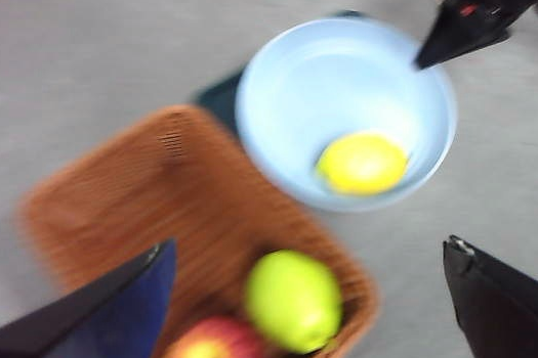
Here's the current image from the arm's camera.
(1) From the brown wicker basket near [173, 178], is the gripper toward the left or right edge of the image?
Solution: right
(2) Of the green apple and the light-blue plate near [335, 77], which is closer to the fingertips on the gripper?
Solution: the green apple
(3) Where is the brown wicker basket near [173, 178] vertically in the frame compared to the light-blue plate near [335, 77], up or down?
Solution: down
